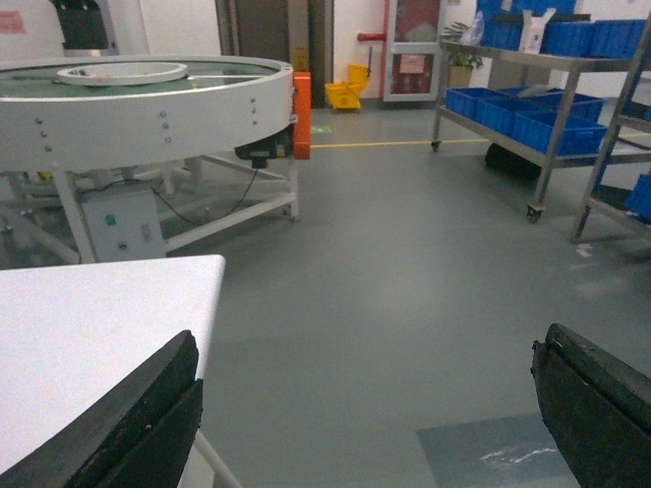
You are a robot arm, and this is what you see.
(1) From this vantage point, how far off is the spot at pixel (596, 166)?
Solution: ~211.0 cm
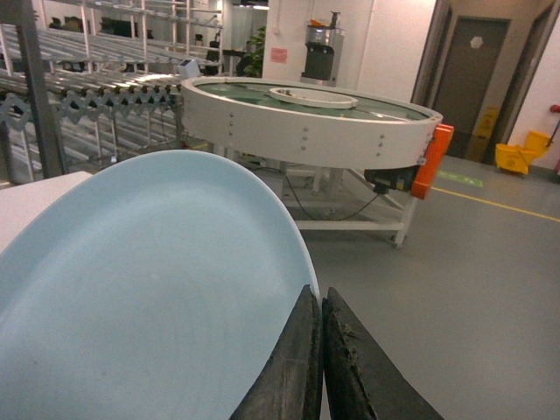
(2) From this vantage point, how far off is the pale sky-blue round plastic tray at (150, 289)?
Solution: ~15.6 cm
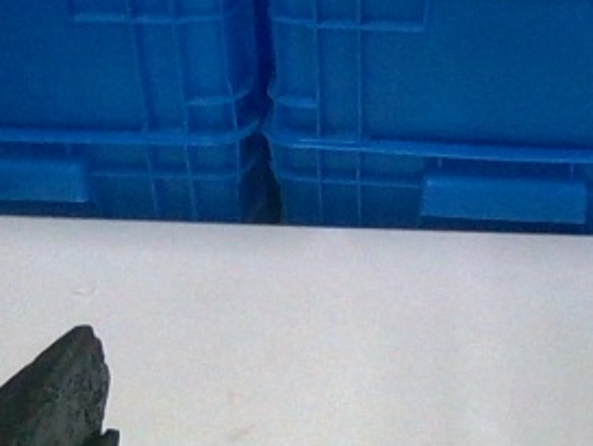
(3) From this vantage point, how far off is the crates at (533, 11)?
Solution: ~48.6 cm
